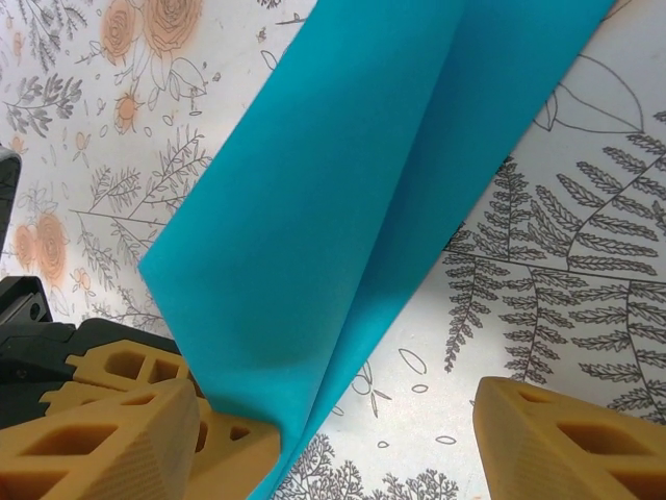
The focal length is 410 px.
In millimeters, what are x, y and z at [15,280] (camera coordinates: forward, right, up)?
(143, -112, -11)

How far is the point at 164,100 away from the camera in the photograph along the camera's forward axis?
0.578 feet

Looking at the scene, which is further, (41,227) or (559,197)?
(41,227)

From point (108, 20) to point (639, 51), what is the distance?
0.710 ft

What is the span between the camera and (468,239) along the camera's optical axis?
107 millimetres

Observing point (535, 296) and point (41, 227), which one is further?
point (41, 227)

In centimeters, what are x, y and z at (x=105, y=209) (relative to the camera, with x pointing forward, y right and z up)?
(21.2, -11.9, 2.0)

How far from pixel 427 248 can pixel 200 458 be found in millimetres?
82

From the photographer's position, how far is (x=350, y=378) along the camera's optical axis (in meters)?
0.131

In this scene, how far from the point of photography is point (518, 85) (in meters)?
0.096

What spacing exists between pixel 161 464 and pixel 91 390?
4.6 cm

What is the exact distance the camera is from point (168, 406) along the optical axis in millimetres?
79

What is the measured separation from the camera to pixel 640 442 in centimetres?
6.5

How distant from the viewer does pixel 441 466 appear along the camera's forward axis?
0.384 feet

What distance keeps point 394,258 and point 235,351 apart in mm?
49

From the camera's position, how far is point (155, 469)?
0.243 ft

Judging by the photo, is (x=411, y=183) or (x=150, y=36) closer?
(x=411, y=183)
